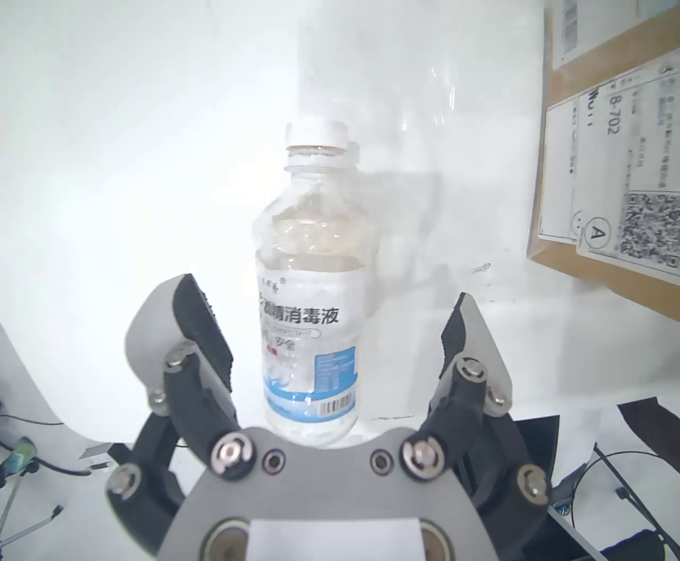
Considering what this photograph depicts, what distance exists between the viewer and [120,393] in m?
0.238

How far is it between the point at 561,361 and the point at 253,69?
31.1cm

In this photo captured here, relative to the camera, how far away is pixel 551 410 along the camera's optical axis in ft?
0.707

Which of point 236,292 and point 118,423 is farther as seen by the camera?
point 118,423

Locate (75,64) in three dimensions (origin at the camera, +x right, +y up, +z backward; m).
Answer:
(-0.174, 0.149, -0.150)

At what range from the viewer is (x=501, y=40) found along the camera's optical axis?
0.134 metres

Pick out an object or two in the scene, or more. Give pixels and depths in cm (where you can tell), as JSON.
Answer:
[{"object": "barcode", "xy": [335, 408]}, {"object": "label", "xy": [305, 340], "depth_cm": 11.5}, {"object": "bottle", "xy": [311, 275]}, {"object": "box", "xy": [574, 84], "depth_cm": 11.6}]

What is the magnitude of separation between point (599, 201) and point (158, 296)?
0.199m

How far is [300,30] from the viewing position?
14.0cm

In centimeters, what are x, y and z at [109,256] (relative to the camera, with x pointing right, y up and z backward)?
(-17.5, 2.2, -19.3)

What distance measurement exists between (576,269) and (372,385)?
0.528 ft

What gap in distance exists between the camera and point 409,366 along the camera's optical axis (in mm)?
209

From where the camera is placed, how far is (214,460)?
5.5 centimetres

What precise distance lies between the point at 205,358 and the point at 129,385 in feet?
0.728

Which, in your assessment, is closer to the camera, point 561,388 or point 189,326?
point 189,326

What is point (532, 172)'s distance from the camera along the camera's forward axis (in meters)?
0.155

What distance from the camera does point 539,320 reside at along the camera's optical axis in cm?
18.8

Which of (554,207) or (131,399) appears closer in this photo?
(554,207)
